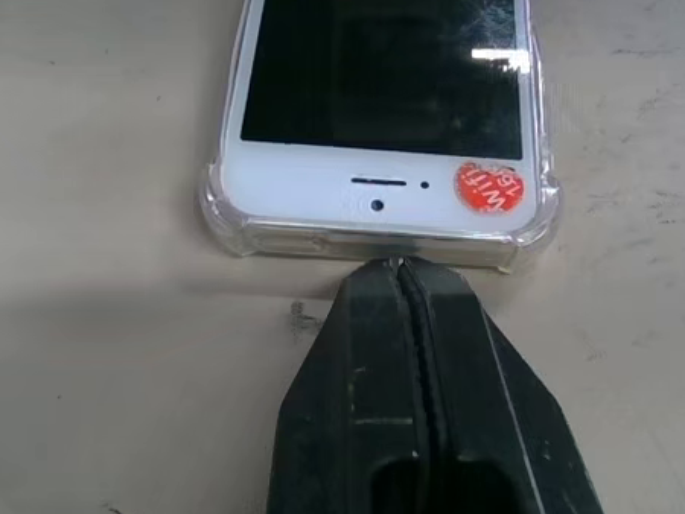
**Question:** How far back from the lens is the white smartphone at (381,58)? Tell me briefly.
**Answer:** Depth: 11.5 cm.

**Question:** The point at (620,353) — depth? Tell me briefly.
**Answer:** Looks like 9.7 cm.

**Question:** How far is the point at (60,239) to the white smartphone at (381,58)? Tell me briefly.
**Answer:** Around 6.8 cm, point to point.

